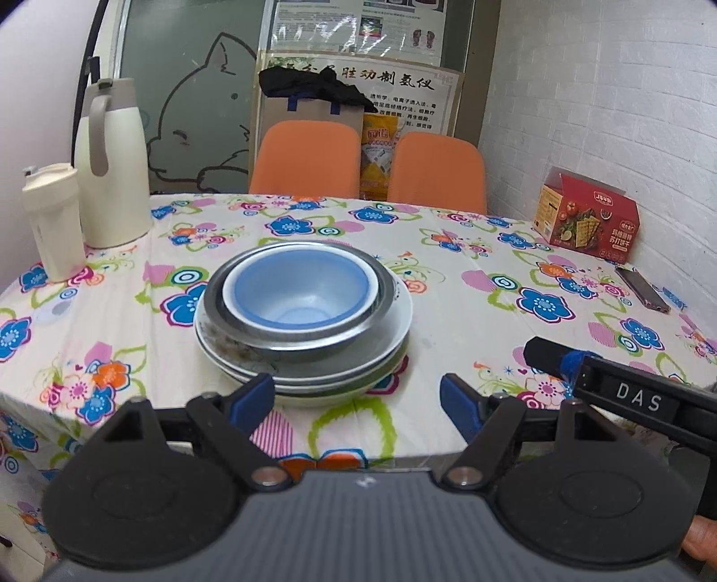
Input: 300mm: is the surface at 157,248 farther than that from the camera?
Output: yes
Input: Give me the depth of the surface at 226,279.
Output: 244mm
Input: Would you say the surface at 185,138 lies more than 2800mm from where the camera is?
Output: no
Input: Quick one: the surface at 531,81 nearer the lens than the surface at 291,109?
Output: yes
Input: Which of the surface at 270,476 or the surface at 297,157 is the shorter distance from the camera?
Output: the surface at 270,476
